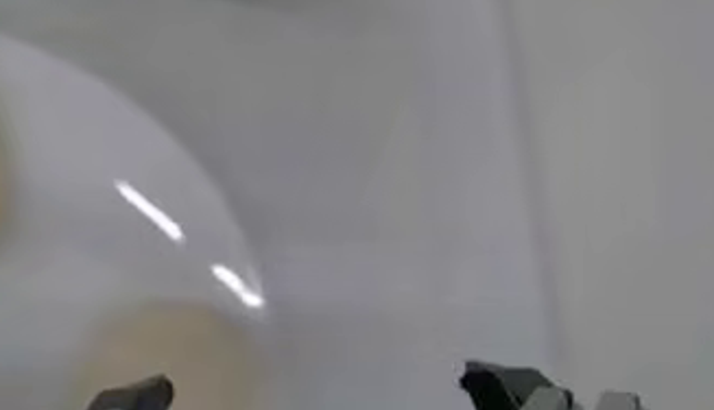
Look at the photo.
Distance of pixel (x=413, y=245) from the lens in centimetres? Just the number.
48.3
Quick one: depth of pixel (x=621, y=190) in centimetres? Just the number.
51.3
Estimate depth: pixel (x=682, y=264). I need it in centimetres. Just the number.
47.3
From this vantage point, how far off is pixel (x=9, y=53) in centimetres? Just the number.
31.7
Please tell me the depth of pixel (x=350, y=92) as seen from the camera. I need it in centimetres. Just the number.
48.3
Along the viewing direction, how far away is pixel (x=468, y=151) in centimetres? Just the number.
54.1
